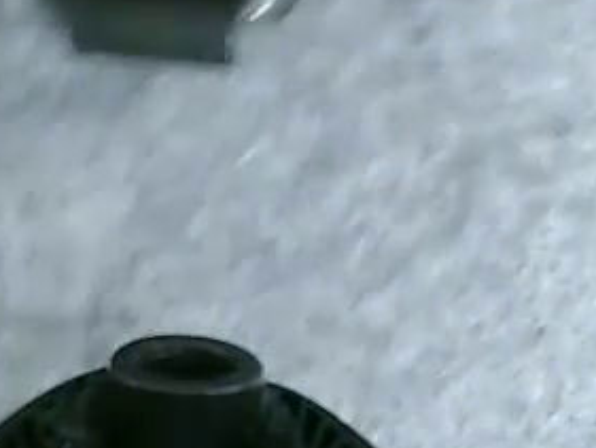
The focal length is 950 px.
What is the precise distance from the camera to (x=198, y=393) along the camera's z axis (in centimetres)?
11.1

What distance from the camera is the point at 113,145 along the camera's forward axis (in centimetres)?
20.4

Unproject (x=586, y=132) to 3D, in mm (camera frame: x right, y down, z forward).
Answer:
(61, -19, 208)

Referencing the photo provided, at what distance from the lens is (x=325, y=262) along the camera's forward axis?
8.57 inches

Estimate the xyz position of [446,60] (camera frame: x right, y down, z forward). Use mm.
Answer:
(31, -34, 200)

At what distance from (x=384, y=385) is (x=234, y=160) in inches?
2.65

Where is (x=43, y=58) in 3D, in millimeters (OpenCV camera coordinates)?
(-53, -35, 196)

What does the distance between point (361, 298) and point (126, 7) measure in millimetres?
85

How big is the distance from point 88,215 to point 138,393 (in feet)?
0.344

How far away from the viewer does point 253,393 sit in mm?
115

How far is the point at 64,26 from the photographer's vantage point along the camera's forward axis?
192 millimetres

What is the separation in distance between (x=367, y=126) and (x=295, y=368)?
6.2 cm

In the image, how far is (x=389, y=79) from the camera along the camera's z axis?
0.661ft

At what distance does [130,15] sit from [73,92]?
2.6cm

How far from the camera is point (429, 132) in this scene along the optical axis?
0.677ft

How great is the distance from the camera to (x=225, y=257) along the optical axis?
216 millimetres

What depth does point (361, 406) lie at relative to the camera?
0.233 meters
